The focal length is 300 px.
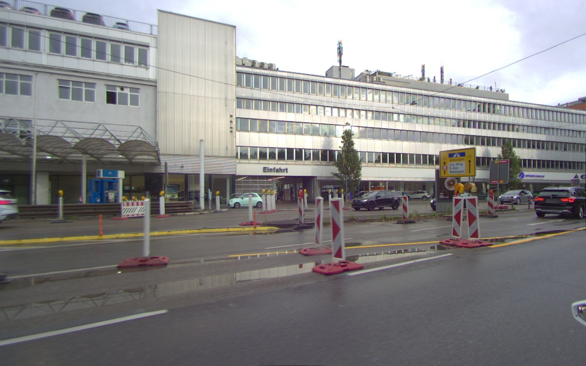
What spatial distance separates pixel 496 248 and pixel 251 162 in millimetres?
33493

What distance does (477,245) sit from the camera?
752 cm

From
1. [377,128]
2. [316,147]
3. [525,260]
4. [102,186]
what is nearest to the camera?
[525,260]

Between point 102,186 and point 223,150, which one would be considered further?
point 223,150

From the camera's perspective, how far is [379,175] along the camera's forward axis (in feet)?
148

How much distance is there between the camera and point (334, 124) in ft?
141

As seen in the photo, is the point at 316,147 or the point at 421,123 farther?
the point at 421,123

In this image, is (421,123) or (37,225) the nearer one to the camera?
(37,225)

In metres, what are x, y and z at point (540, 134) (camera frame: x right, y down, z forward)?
(46.38, -9.10, 56.75)

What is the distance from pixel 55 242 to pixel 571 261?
13068mm

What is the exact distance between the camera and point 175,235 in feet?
33.0

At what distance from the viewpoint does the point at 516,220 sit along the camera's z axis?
13509 mm

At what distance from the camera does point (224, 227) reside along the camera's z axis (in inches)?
437

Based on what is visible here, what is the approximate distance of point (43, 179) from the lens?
2649 cm

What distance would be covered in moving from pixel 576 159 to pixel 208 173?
7271 cm

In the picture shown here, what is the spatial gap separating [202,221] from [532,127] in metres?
73.3

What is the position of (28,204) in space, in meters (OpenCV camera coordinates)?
(-11.40, 0.80, 12.85)

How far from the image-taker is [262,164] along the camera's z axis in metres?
39.2

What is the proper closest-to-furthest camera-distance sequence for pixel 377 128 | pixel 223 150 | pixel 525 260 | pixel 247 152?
pixel 525 260 → pixel 223 150 → pixel 247 152 → pixel 377 128

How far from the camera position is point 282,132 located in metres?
40.1

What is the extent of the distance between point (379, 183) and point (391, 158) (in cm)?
912

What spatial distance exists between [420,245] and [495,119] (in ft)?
208

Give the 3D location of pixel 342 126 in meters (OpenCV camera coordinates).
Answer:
(6.25, -7.53, 39.94)
